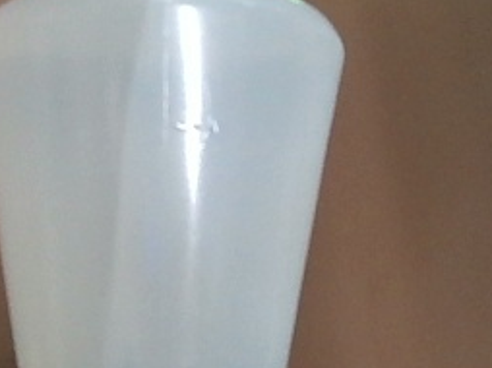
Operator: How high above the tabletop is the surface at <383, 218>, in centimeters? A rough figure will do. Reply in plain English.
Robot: It's 0cm up.
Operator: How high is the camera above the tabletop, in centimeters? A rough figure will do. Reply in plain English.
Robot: It's 34cm up.
